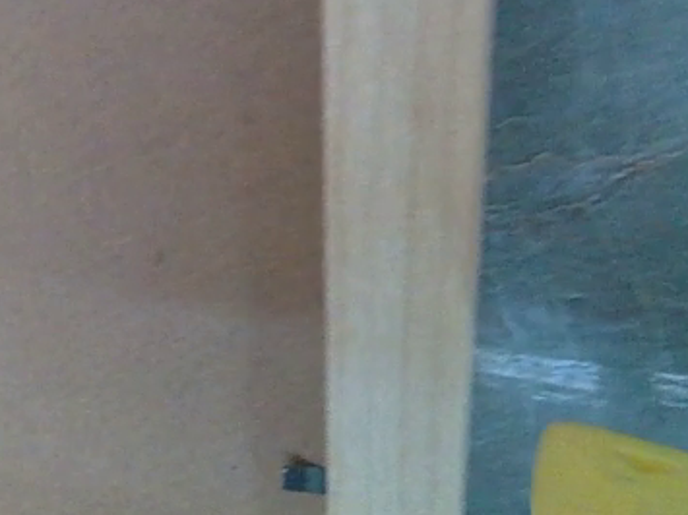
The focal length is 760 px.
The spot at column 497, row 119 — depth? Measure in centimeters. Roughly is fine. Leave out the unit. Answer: 11
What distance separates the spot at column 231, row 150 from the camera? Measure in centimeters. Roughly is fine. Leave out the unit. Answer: 13
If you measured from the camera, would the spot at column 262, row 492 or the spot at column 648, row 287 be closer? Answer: spot at column 648, row 287
